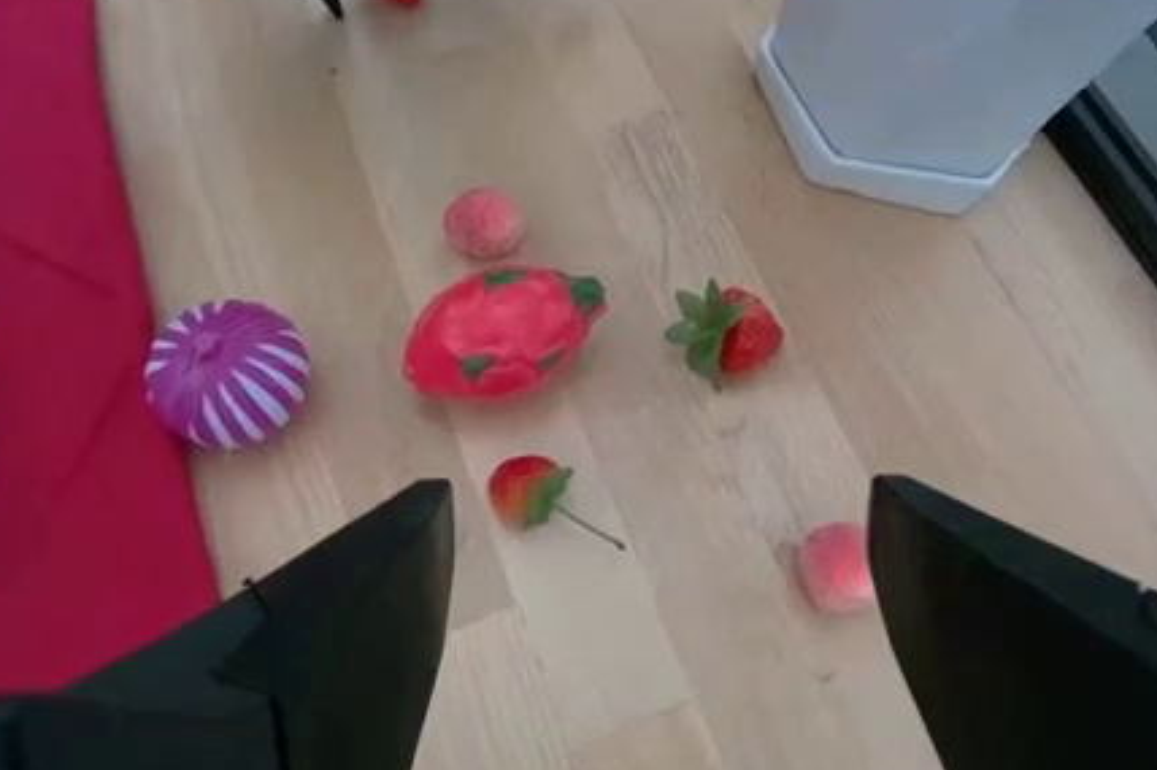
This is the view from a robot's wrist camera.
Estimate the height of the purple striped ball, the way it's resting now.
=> 4.1 cm
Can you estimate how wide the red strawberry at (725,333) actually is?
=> 4.0 cm
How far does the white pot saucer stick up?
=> 2.2 cm
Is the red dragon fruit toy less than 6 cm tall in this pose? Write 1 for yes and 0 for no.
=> 1
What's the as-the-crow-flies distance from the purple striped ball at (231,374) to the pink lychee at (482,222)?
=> 11.2 cm
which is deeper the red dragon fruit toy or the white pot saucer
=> The white pot saucer
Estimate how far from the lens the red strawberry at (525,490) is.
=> 31.1 cm
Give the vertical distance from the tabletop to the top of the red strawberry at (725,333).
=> 2.8 cm
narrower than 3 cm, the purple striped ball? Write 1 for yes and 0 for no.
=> 0
